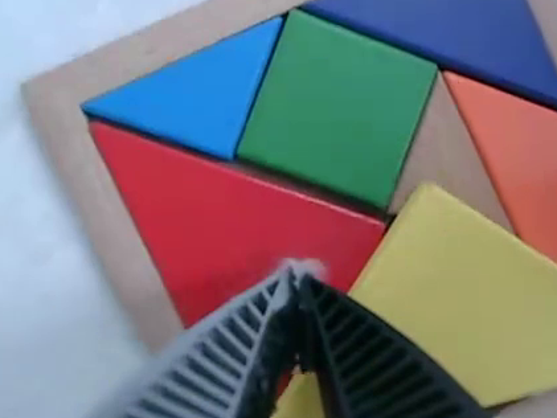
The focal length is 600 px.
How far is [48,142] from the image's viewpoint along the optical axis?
135mm

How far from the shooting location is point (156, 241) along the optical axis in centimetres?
13.2

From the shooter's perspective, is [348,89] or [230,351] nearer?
[230,351]

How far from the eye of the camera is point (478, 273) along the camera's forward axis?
0.401 feet

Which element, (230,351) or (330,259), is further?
(330,259)

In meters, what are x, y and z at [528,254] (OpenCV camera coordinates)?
(0.052, 0.010, 0.122)

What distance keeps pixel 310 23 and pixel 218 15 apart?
20mm

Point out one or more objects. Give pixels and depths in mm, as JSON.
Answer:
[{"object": "light blue triangle", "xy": [192, 98], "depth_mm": 130}, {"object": "red triangle", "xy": [225, 224], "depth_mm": 130}, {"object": "large yellow triangle", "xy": [503, 310], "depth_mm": 122}, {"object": "green square", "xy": [338, 106], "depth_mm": 129}, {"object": "square wooden tray", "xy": [66, 119], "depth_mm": 134}]

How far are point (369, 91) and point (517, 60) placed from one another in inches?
1.38

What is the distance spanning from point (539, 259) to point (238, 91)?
0.240ft

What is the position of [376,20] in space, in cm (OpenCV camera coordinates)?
(2.2, -4.2, 13.0)

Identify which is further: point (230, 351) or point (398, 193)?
point (398, 193)

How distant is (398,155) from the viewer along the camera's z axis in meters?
0.13

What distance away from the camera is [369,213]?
130 mm

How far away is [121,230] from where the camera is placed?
0.14m

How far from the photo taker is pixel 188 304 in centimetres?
13.3

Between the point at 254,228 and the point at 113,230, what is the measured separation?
0.03m

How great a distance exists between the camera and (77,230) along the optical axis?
5.51 inches
